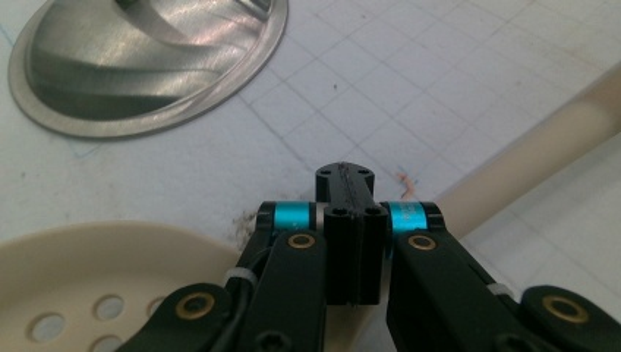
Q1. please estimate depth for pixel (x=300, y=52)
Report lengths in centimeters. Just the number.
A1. 15.2

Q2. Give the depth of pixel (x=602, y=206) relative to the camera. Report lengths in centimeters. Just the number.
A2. 10.6

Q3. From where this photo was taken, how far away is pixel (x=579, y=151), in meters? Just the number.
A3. 0.113

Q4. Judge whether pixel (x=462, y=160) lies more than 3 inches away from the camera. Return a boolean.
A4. true

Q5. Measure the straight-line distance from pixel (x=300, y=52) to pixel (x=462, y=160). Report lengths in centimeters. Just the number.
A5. 8.8

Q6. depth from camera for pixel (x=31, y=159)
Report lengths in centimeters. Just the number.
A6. 13.9

